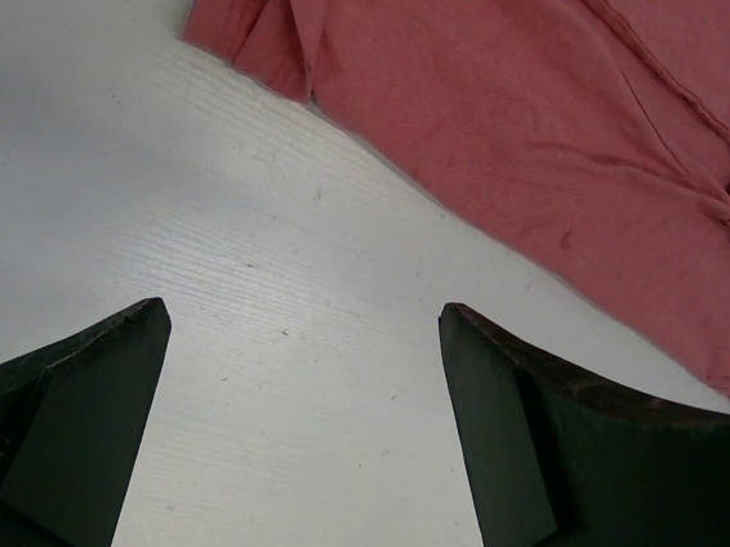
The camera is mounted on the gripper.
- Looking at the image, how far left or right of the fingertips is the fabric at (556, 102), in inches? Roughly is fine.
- 6 in to the right, approximately.
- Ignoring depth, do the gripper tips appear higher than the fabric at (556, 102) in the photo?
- No.
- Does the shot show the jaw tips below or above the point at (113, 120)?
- In the shot, the jaw tips are below the point at (113, 120).
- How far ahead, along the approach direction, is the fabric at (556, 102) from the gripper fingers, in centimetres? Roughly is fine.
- 17 cm.
